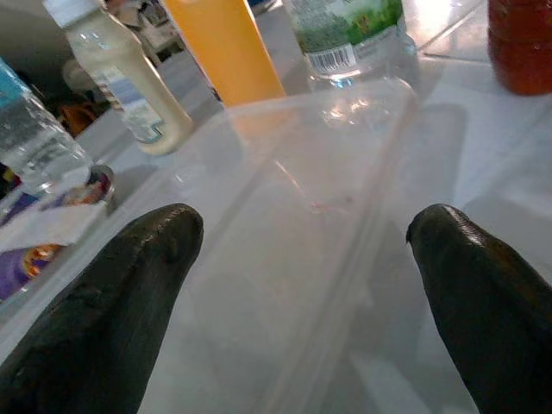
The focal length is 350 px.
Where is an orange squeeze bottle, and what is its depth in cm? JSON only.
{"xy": [225, 47], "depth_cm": 22.3}
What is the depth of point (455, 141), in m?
0.157
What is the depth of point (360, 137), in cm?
18.8
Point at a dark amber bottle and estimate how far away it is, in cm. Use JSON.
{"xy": [519, 44], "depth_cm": 15.1}
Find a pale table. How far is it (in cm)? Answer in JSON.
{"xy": [448, 185], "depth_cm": 13.9}
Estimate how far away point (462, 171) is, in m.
0.142
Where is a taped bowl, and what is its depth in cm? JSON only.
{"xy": [52, 228], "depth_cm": 21.6}
